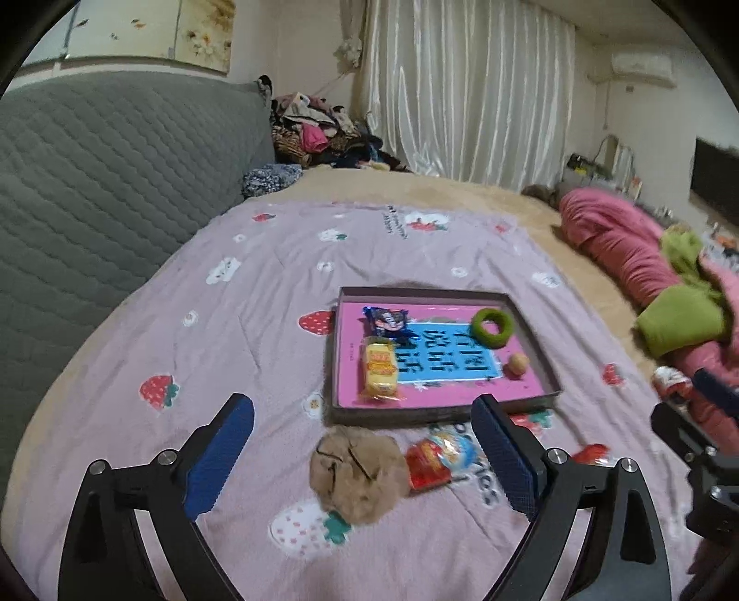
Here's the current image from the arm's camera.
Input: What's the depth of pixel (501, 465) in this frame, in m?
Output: The z-distance from the camera to pixel (501, 465) is 0.079 metres.
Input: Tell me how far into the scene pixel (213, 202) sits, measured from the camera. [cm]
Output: From the viewpoint of this photo, pixel (213, 202) is 84.5 centimetres away.
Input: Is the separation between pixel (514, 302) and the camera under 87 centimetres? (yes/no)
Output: yes
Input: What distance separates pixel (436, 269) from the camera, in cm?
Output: Pixel (436, 269) appears at a camera distance of 56.5 centimetres.
